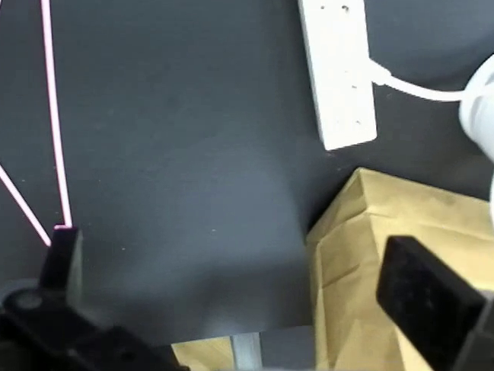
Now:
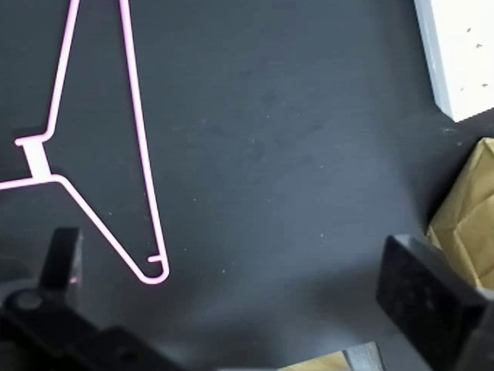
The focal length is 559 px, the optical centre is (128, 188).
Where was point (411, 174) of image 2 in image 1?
[294, 189]
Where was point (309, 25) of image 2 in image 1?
[210, 42]
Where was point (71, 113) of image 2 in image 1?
out of view
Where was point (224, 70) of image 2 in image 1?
[132, 70]
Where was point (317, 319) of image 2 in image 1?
[204, 305]
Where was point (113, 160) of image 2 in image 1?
[28, 133]
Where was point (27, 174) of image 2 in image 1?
out of view
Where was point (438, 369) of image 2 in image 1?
on the gripper
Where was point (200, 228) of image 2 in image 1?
[103, 207]
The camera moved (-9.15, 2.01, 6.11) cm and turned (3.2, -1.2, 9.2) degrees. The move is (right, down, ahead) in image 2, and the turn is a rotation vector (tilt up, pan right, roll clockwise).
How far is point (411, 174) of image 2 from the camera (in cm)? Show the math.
In image 1: (294, 189)
Lens distortion: small
Corrected for the turn = (294, 189) rotated by (-3.2, 1.2, -9.2) degrees = (307, 193)
Disparity in x = 307 − 411 = -104 px
Pixels from centre = 307 − 128 = 179 px
Depth = (focal length × move right − pixels from centre × move ahead) / disparity = (559 × (-9.15) − 179 × 6.11) / (-104) = (-5114.85 − 1093.69) / (-104) = -6208.54 / (-104) = 59.7 cm
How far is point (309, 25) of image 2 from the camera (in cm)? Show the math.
In image 1: (210, 42)
Lens distortion: small
Corrected for the turn = (210, 42) rotated by (-3.2, 1.2, -9.2) degrees = (199, 62)
Disparity in x = 199 − 309 = -110 px
Pixels from centre = 199 − 128 = 71 px
Depth = (focal length × move right − pixels from centre × move ahead) / disparity = (559 × (-9.15) − 71 × 6.11) / (-110) = (-5114.85 − 433.81) / (-110) = -5548.66 / (-110) = 50.4 cm
